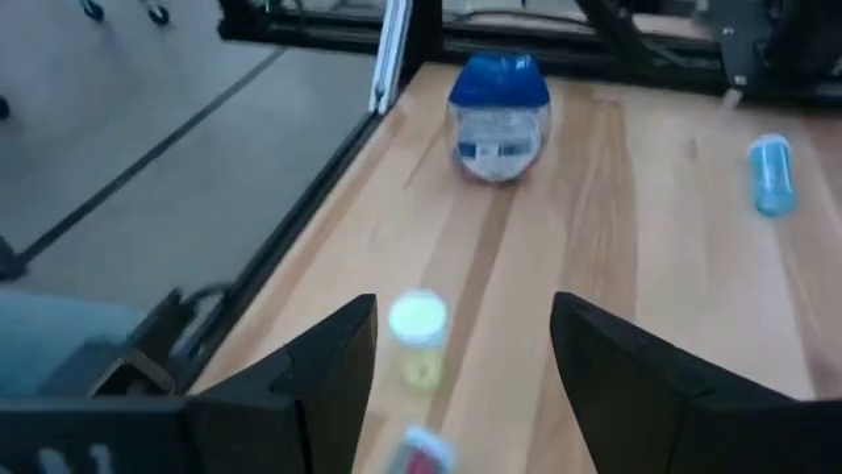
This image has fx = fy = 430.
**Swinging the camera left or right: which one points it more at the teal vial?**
right

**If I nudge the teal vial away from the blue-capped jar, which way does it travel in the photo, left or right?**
right

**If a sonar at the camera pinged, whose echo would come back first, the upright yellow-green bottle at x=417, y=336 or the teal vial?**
the upright yellow-green bottle

